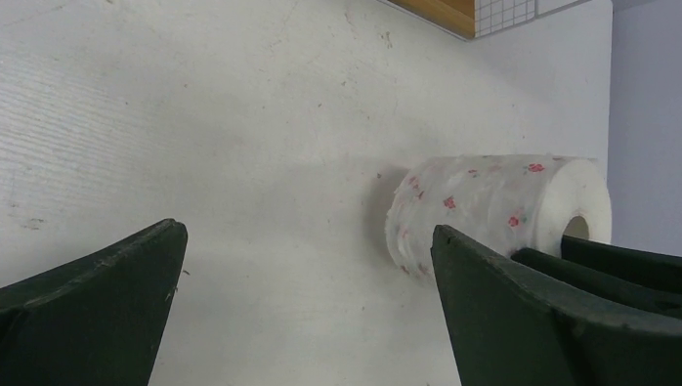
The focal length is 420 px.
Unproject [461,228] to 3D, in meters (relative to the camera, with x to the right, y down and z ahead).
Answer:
(0.078, 0.023, 0.277)

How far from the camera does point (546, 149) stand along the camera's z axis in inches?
23.88

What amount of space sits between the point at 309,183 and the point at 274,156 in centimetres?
3.7

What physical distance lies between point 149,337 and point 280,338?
198 mm

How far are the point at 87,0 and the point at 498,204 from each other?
26.6 cm

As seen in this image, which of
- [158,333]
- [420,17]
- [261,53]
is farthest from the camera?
[420,17]

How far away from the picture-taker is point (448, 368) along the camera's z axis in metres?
0.440

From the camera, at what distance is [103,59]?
0.230 metres

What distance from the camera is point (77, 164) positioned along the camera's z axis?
0.221 meters

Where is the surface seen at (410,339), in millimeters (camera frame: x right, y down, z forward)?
(65, 137, 402)

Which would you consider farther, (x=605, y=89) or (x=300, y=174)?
(x=605, y=89)

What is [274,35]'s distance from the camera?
307 millimetres

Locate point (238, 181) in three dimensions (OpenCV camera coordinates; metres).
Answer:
(-0.070, -0.008, 0.286)

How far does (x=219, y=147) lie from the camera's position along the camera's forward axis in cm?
27.7

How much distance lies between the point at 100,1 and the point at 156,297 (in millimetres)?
193

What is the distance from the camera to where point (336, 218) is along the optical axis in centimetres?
34.4

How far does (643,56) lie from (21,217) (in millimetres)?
975

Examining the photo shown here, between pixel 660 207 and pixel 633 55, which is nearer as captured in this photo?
pixel 660 207

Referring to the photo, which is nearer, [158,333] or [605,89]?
[158,333]

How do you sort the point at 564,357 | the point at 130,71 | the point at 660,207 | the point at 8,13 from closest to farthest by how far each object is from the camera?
1. the point at 564,357
2. the point at 8,13
3. the point at 130,71
4. the point at 660,207

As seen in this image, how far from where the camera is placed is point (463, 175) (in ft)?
0.968

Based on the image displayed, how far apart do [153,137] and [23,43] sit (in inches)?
3.10

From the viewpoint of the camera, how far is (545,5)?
0.613 m
